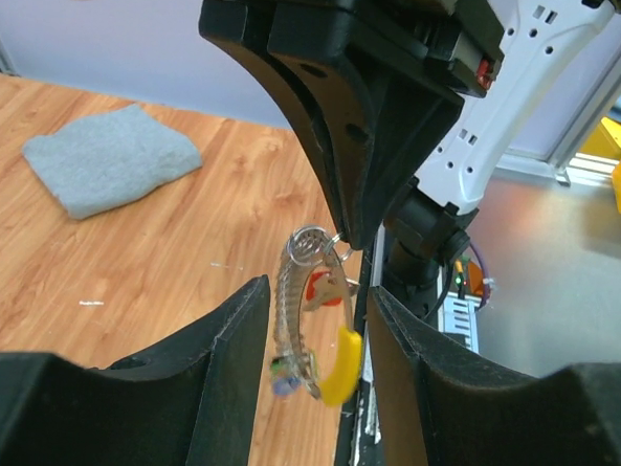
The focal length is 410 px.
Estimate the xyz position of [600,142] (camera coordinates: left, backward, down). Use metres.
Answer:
(-0.708, -0.978, -0.220)

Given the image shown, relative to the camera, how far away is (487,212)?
2.017 ft

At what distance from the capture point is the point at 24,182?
1.847 feet

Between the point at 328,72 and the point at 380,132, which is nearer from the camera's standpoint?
the point at 328,72

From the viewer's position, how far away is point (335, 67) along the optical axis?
100 mm

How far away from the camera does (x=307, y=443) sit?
0.387 m

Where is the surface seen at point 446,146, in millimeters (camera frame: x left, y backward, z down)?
(-128, -382, -82)

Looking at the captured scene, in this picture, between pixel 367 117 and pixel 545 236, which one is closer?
pixel 367 117

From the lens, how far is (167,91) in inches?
29.62

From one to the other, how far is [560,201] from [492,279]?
22.8cm

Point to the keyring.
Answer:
(291, 319)

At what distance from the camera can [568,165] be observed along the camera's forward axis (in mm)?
700

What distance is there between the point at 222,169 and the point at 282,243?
16.4cm

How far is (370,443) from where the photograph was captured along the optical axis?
392mm

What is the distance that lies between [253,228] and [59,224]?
247 mm

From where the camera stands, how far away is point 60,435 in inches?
1.47

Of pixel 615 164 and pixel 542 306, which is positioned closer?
pixel 542 306

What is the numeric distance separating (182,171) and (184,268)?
165 millimetres
